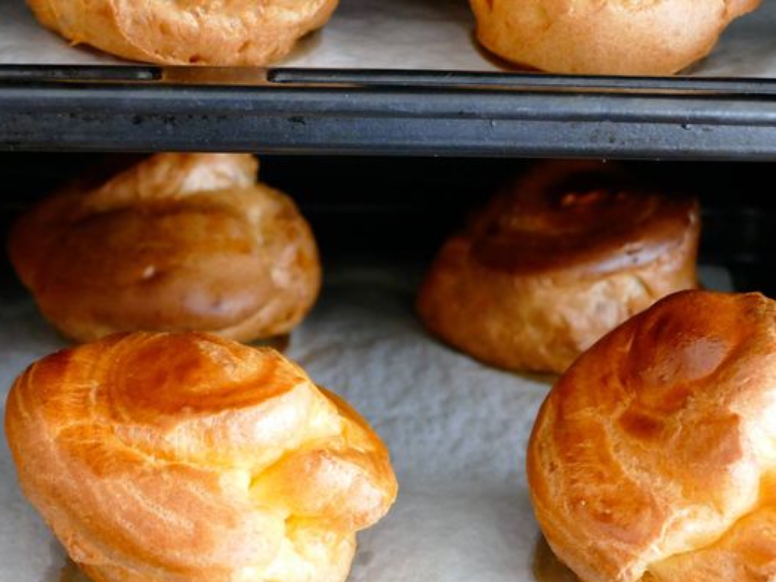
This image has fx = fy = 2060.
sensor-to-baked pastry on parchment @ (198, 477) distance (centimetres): 43
